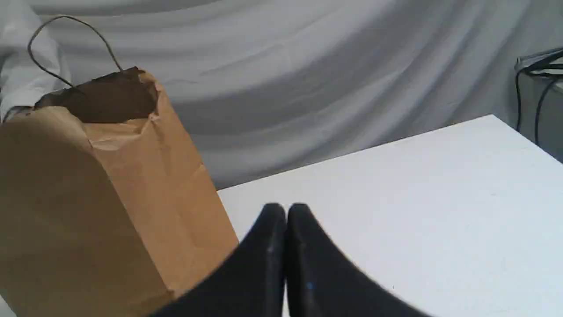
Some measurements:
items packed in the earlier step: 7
What's the z-distance of the bag at 109,198 from the camera? A rough figure will do. Use a full sentence.
The camera sees the bag at 109,198 at a depth of 0.3 meters.
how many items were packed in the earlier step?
7 items were packed.
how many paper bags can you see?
there's just one.
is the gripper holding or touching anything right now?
no, it doesn't look like it's holding or touching anything.
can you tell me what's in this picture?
a brown paper bag with a handle stands open on a white table, with a grey sheet hanging behind it and dark gripper fingers poking in from the bottom.
